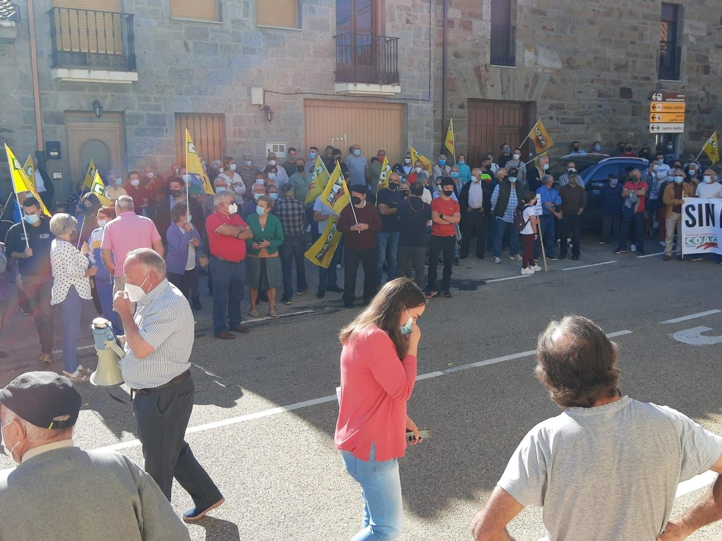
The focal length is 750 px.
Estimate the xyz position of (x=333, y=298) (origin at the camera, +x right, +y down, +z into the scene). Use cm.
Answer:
(-45, 47, 1235)

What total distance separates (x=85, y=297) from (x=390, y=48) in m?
12.5

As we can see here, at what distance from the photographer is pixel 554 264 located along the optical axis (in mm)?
14982

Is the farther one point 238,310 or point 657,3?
point 657,3

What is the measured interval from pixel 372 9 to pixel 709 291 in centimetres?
1110

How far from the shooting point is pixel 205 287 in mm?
13000

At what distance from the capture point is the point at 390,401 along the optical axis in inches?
147

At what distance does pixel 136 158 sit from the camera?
52.2ft

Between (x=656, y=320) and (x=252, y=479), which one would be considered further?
(x=656, y=320)

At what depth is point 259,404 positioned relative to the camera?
23.6 ft

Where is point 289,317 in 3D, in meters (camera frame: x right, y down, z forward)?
(-1.04, 0.68, 11.02)

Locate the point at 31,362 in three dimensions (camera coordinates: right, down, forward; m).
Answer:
(-3.81, 1.07, 8.92)

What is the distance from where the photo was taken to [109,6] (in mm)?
15468

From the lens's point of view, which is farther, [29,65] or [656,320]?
[29,65]

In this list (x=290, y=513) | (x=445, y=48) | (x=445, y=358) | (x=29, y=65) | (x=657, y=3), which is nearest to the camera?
(x=290, y=513)

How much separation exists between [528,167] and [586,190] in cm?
368

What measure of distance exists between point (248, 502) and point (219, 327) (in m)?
4.79

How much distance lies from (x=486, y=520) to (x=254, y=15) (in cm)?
1586

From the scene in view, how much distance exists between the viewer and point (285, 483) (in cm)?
545

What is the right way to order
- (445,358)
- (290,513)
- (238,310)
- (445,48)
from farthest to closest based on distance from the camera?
(445,48)
(238,310)
(445,358)
(290,513)

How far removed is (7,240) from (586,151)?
58.2 feet

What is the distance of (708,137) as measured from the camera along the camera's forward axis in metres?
25.5

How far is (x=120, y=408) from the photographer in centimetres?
715
